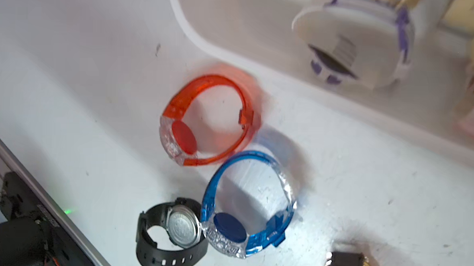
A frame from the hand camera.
What does the blue watch at pixel (223, 228) measure across? I need it in cm. A rough figure will do. Tell me briefly.
I'd put it at 7 cm.
From this vantage point, how far off is the orange watch at pixel (178, 140)? I need it in cm. A rough figure will do. Tell me briefly.
Its depth is about 21 cm.
What's the length of the vector from the blue watch at pixel (223, 228) to the orange watch at pixel (178, 140)? I need it in cm. A rough figure will do. Tell me briefly.
About 7 cm, straight-line.
